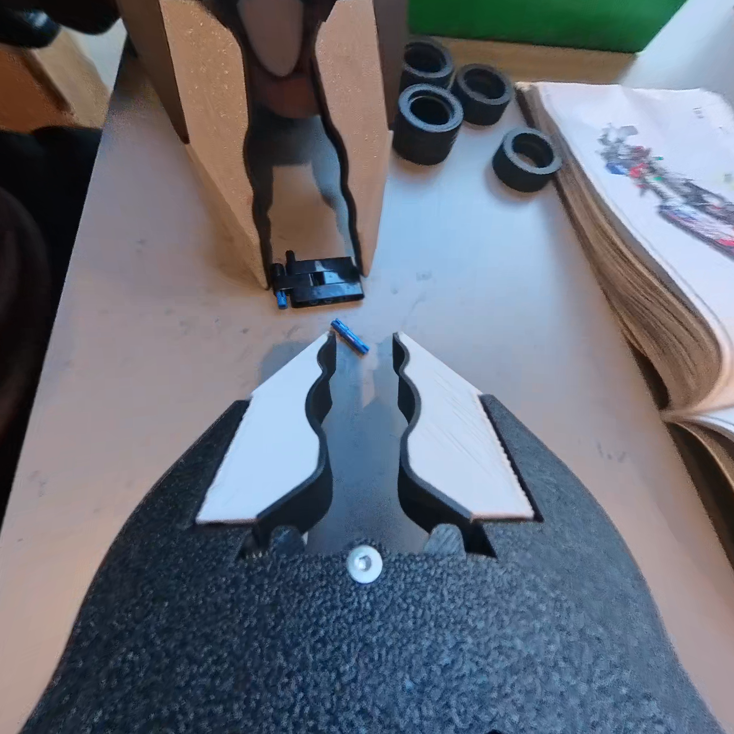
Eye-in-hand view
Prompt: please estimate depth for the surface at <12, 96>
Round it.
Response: 57 cm

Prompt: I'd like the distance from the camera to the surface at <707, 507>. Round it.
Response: 16 cm

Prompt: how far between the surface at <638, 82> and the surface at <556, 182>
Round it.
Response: 17 cm

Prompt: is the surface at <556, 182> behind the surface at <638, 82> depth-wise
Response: no

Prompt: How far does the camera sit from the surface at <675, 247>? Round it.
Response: 18 cm

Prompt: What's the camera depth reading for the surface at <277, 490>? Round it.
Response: 7 cm

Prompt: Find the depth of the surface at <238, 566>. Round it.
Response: 5 cm

